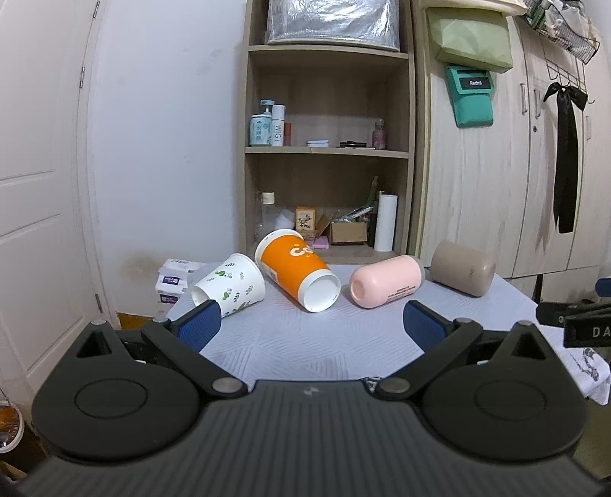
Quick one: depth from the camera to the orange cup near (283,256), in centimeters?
41.0 cm
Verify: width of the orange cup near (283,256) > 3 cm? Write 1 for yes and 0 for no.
1
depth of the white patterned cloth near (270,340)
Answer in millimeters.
309 mm
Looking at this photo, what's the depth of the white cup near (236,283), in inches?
13.6 in
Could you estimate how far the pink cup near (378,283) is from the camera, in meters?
0.374 m
